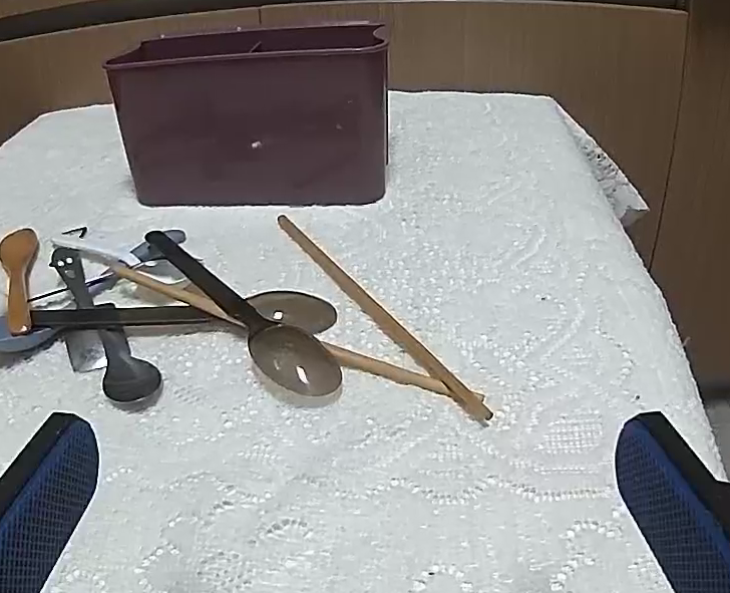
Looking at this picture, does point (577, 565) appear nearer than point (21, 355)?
Yes

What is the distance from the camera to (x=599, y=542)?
196 millimetres

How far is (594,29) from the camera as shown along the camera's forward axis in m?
0.544

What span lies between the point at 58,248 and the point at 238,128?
0.473ft

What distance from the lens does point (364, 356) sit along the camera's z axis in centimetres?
27.9

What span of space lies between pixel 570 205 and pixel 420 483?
0.782 ft

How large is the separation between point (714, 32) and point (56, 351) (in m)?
0.651

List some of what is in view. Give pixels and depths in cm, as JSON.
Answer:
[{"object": "translucent brown spoon", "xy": [296, 357], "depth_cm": 26.9}]

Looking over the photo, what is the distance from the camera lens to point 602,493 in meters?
0.213

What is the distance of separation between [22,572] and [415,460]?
0.174 m

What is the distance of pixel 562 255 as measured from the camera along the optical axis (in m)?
0.343

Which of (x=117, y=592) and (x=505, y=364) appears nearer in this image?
(x=117, y=592)

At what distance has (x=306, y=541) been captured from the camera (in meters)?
0.207

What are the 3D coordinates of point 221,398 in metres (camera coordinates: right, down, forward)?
(-0.063, 0.046, 0.266)

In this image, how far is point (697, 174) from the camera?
2.053 feet

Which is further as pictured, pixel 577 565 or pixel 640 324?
pixel 640 324

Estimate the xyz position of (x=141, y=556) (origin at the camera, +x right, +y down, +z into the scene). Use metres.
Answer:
(-0.079, 0.095, 0.199)

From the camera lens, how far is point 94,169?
478mm
